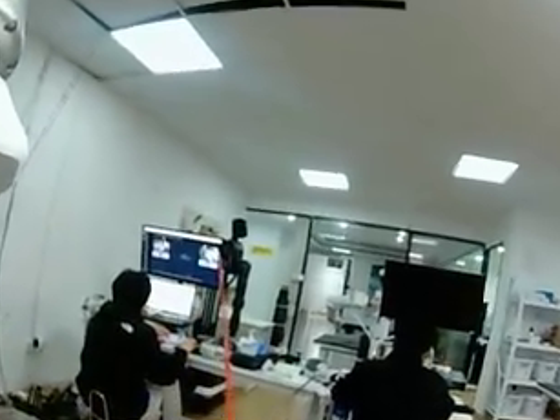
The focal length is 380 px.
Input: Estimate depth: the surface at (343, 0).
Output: approximately 5.7 ft
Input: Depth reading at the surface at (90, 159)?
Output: approximately 9.6 ft
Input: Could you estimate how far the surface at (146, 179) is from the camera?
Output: approximately 12.4 ft
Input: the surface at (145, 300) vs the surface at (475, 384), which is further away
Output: the surface at (475, 384)
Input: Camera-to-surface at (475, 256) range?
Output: approximately 18.2 ft
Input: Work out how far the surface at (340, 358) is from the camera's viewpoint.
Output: approximately 10.2 ft
